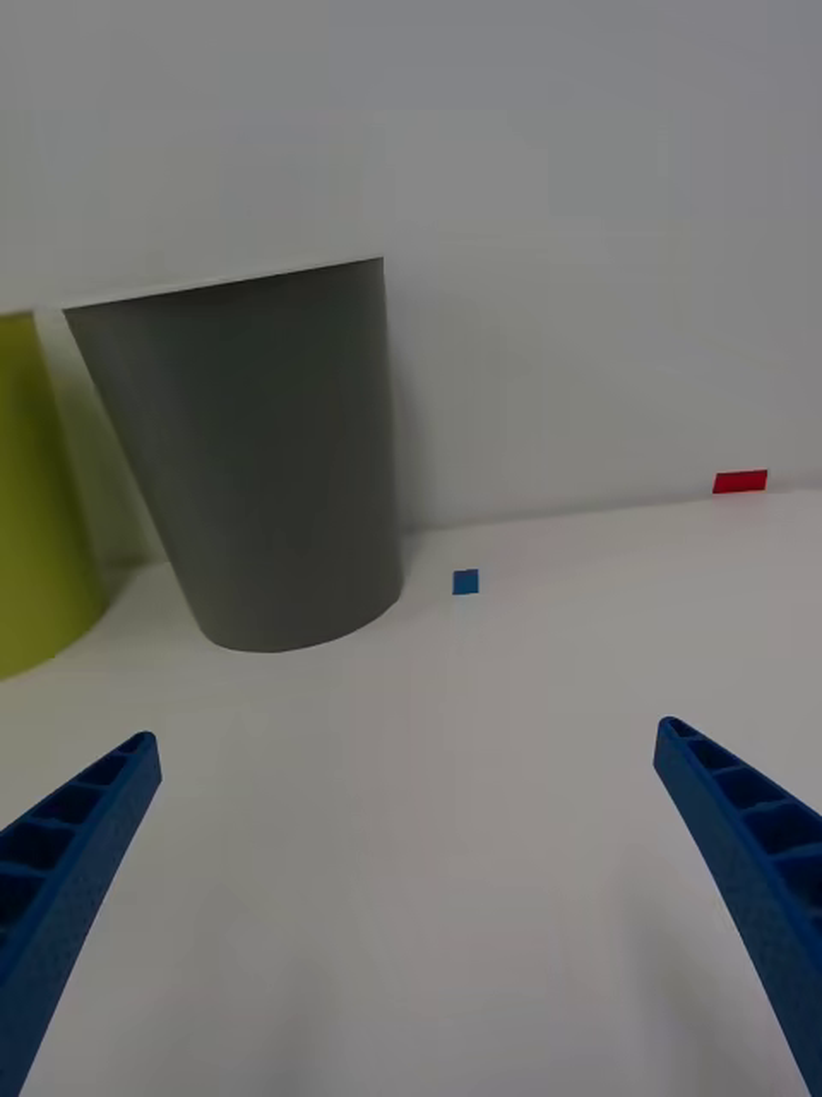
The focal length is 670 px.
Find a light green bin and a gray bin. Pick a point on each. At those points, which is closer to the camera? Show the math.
Light green bin: at (36, 515), depth ≈ 45.6 cm
Gray bin: at (266, 472), depth ≈ 38.9 cm
Comparison: 38.9 < 45.6
Answer: gray bin
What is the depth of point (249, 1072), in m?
0.215
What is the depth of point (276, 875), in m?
0.285
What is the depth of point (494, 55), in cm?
45.3
